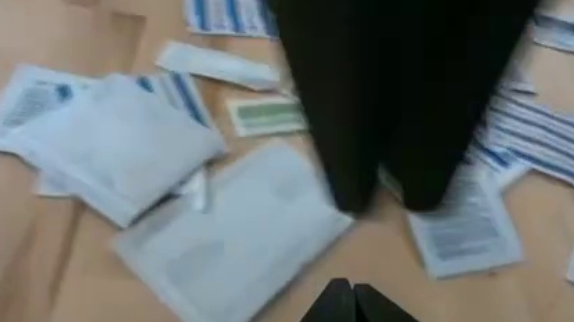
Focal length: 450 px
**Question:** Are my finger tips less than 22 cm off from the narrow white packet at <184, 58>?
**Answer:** yes

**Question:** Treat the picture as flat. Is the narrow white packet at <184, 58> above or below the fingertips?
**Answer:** above

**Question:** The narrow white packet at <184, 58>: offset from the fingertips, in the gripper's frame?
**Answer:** 7.6 cm left, 5.7 cm up, 13.9 cm forward

